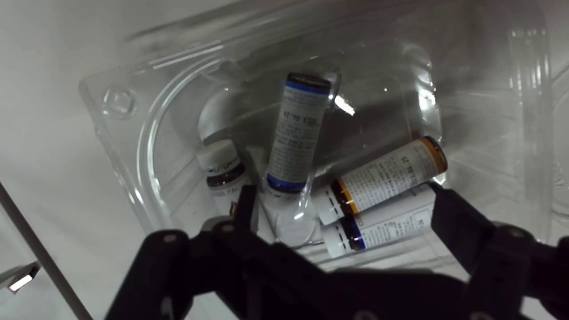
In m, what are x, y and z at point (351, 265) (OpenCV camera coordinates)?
(0.045, 0.072, 0.226)

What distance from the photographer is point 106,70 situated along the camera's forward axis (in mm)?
179

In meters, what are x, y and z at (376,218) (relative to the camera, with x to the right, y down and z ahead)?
(0.053, 0.033, 0.192)

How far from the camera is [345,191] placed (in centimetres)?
18.6

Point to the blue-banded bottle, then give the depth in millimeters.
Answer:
(297, 133), 172 millimeters

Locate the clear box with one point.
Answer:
(119, 129)

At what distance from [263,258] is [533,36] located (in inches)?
7.97

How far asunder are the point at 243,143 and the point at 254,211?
6.7 centimetres

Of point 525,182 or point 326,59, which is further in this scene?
point 525,182

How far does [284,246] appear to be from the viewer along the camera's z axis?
0.098m

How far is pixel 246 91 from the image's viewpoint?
18.7 cm

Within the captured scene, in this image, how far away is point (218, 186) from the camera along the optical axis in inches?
7.09

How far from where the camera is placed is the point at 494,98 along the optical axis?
0.648 feet

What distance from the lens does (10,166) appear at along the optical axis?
192mm

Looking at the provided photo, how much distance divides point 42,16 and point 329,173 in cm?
17.8

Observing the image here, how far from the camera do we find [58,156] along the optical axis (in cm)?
19.2

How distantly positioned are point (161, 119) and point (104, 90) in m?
0.034
